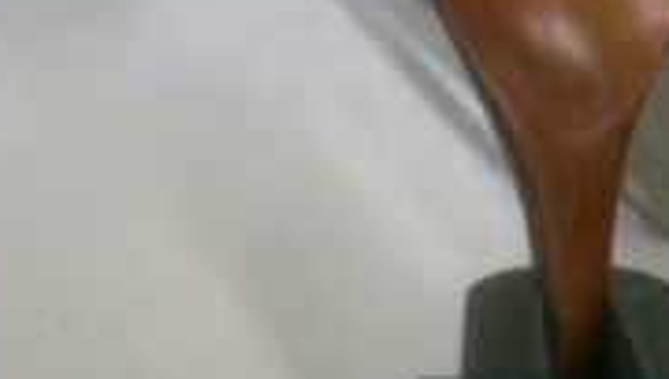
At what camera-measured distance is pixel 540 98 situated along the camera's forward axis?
0.277 feet

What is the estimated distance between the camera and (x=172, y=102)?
28.4cm

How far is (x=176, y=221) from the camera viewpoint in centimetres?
26.2

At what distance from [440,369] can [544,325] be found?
5.46 inches

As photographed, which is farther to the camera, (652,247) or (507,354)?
(652,247)

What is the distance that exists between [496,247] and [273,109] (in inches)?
3.46

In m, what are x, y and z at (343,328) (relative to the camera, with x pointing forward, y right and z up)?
(0.233, 0.003, -0.040)

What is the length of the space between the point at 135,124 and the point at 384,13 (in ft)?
0.295

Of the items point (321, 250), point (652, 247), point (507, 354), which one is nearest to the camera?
point (507, 354)

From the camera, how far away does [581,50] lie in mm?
86

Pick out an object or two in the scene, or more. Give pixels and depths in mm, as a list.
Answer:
- spoon (566, 1): 88 mm

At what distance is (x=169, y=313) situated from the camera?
24.7cm

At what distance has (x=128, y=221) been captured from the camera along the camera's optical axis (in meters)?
0.265

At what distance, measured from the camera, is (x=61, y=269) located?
26.1 centimetres

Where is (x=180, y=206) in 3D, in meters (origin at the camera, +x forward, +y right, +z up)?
(0.264, -0.046, -0.006)

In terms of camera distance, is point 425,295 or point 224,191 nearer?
point 425,295

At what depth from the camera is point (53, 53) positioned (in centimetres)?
30.4

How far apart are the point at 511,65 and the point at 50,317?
0.664 ft
